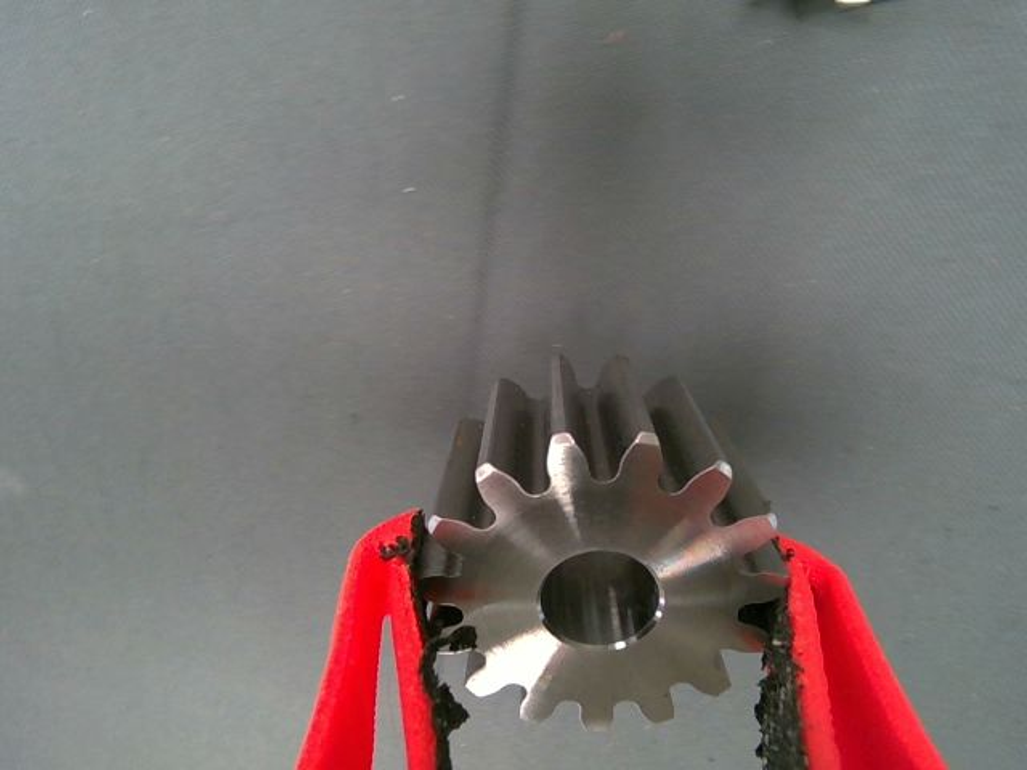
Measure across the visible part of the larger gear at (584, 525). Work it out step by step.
Physical size ≈ 5.2 cm
Endpoints: (523, 393), (673, 714)
Apparent size = √((673 - 523)² + (714 - 393)²) = 354 px
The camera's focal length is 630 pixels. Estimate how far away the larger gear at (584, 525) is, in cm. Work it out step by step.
Depth = focal length × physical size / apparent size = 630 × 5.2 / 354 = 9.3 cm
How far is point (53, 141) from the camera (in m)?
0.135
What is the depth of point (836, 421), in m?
0.154
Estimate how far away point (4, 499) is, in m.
0.180
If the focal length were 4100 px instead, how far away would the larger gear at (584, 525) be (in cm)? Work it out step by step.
Depth = focal length × physical size / apparent size = 4100 × 5.2 / 354 = 60.2 cm
